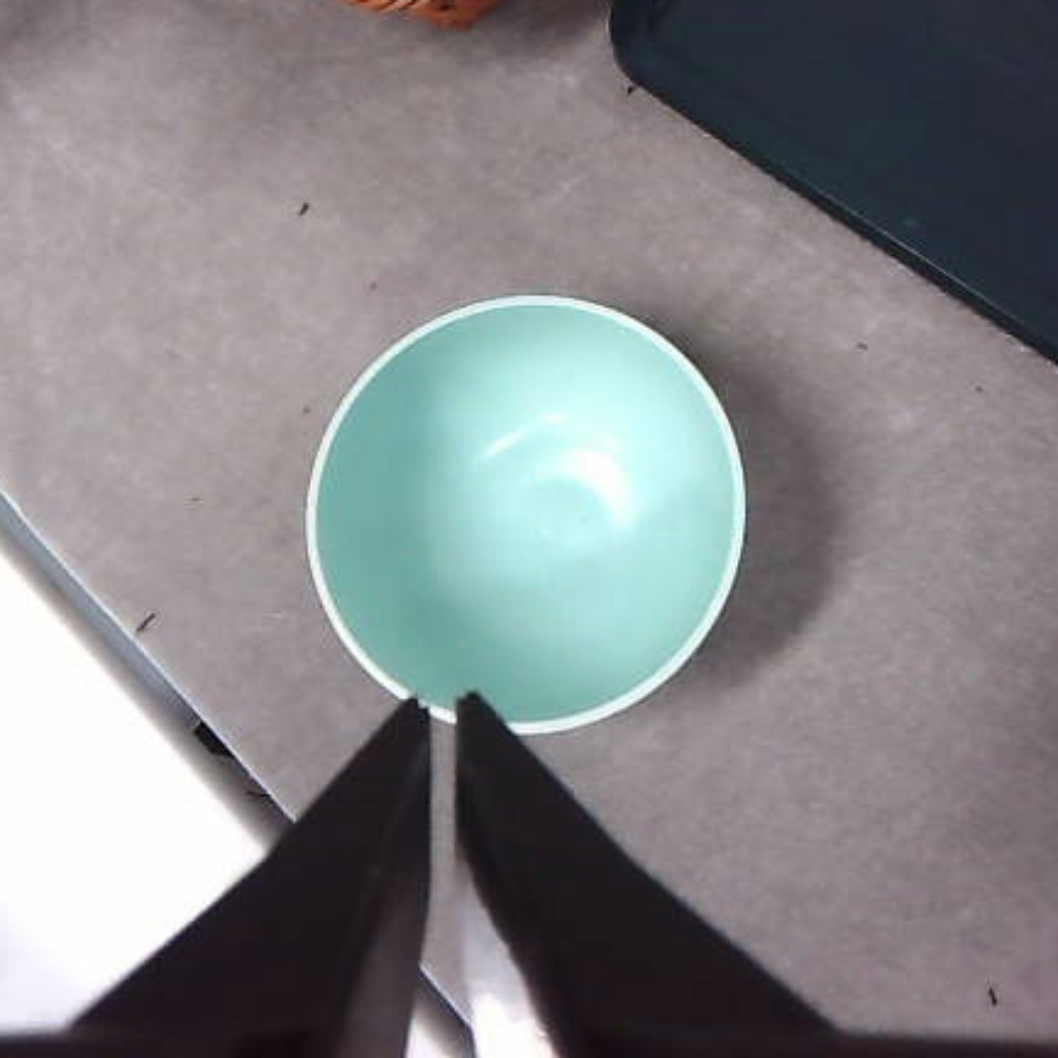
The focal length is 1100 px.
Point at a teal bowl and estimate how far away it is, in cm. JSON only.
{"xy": [524, 519], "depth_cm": 34.4}
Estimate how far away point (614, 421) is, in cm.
33.6
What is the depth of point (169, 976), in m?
0.072
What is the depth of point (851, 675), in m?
0.314
